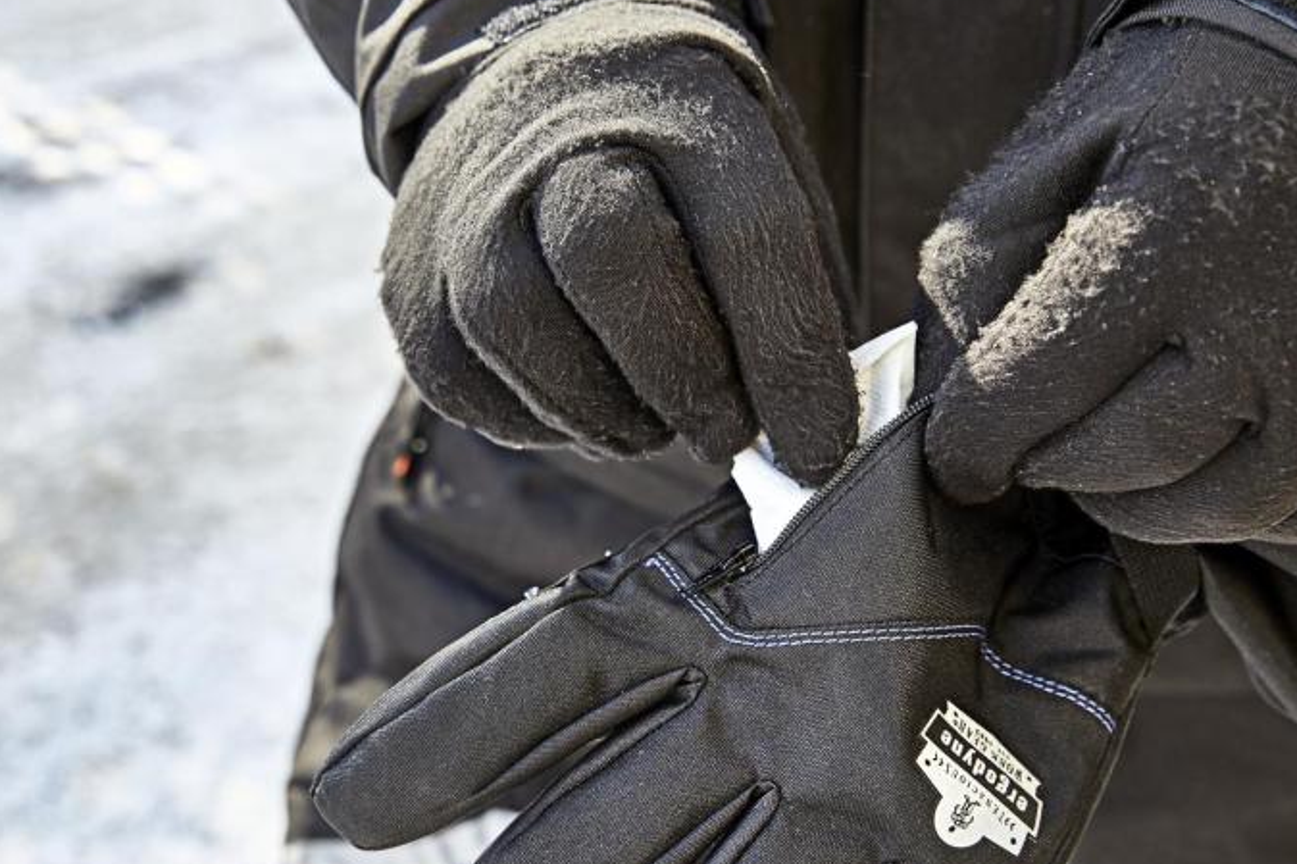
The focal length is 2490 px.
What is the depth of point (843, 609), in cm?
58.6
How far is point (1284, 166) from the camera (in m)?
0.53
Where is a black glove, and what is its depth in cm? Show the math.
Pixel: (624, 247)
Opposite edges: (466, 85), (836, 462)
Span in pixels = √((836 − 466)² + (462 − 85)²) = 528 px
Real span ≈ 12.2 cm
Depth = focal length × real span ÷ span in pixels = 2490 × 12.2 ÷ 528 = 57.5 cm
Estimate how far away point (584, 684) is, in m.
0.60
